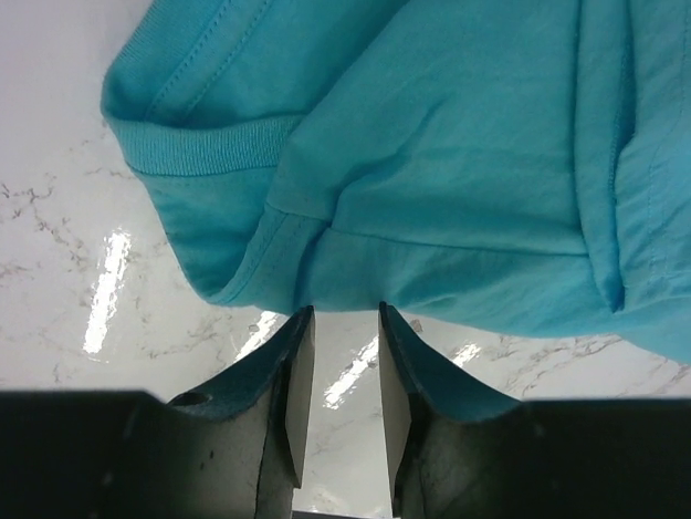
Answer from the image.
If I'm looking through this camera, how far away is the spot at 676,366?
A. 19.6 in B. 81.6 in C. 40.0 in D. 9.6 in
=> D. 9.6 in
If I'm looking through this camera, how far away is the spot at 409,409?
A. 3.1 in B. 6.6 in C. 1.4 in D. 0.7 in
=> A. 3.1 in
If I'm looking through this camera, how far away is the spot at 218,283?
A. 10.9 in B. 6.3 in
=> B. 6.3 in
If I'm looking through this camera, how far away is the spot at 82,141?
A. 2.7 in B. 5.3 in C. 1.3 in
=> B. 5.3 in
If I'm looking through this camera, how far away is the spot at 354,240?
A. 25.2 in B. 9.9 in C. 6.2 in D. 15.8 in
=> C. 6.2 in
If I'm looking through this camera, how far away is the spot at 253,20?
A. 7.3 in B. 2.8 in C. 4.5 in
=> C. 4.5 in
